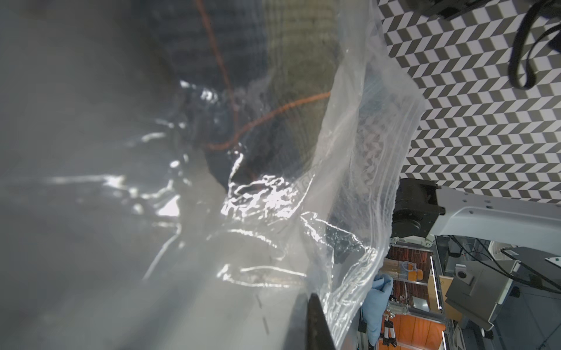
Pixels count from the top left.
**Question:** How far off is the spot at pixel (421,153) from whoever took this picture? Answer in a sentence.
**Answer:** As far as I can tell, the spot at pixel (421,153) is 577 mm from the camera.

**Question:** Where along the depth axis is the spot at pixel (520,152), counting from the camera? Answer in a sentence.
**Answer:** In this image, the depth of the spot at pixel (520,152) is roughly 487 mm.

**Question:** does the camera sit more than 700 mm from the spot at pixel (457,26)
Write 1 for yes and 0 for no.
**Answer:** 0

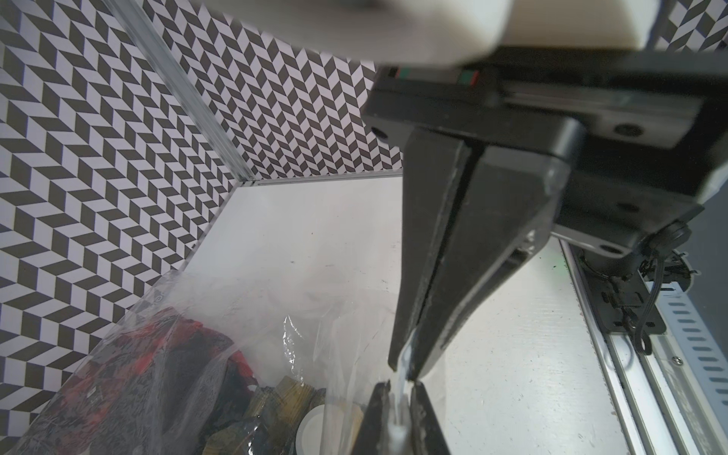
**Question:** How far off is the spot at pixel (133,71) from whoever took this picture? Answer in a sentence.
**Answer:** As far as I can tell, the spot at pixel (133,71) is 444 mm from the camera.

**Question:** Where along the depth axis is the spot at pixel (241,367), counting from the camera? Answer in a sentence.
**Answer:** In this image, the depth of the spot at pixel (241,367) is roughly 317 mm.

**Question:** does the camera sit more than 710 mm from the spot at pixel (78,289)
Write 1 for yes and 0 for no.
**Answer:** 0

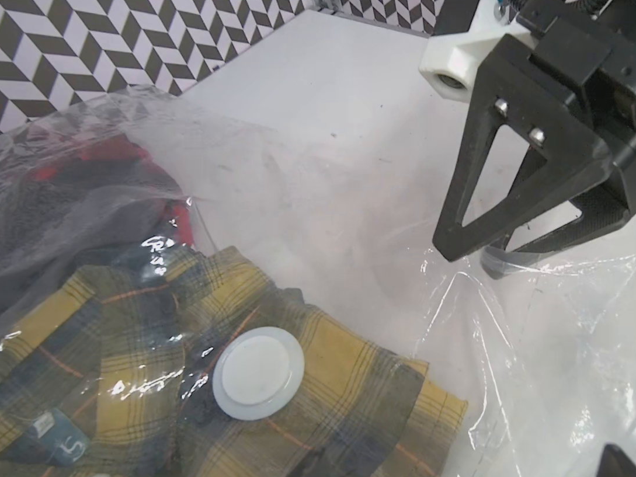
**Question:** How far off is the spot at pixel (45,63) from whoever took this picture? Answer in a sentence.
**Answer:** As far as I can tell, the spot at pixel (45,63) is 500 mm from the camera.

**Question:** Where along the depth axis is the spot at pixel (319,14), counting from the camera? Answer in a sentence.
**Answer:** In this image, the depth of the spot at pixel (319,14) is roughly 603 mm.

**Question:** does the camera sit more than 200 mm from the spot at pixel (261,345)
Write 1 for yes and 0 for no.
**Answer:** 1

